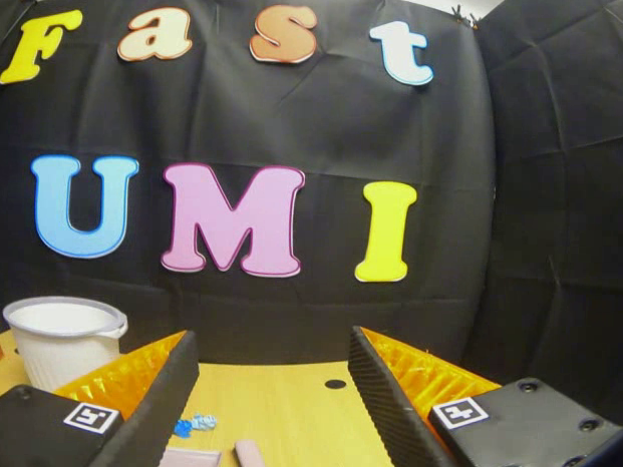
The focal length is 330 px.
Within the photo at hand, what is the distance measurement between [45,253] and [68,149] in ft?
1.042

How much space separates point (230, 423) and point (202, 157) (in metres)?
0.666

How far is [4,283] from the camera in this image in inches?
22.72

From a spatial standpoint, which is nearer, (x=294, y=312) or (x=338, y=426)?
(x=338, y=426)

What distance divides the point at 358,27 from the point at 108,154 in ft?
2.870

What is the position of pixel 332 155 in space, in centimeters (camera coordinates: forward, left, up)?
(79.4, -5.7, 22.3)

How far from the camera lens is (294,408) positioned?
1.859ft

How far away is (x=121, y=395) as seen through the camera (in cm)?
8.1

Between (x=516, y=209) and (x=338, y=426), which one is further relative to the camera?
(x=516, y=209)

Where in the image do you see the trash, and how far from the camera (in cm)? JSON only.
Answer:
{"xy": [197, 424], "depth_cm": 45.2}

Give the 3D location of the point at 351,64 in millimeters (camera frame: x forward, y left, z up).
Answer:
(810, -134, 551)

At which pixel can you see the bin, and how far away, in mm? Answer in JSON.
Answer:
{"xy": [64, 339], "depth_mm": 326}

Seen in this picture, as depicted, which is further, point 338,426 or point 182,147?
point 182,147

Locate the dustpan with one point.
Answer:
[186, 466]

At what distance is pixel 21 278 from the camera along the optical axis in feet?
1.955

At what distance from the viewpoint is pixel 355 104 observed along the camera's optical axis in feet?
2.657

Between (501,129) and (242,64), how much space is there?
843 mm

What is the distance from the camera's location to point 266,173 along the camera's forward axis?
751 mm

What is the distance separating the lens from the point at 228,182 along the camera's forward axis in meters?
0.732

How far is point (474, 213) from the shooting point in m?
0.881
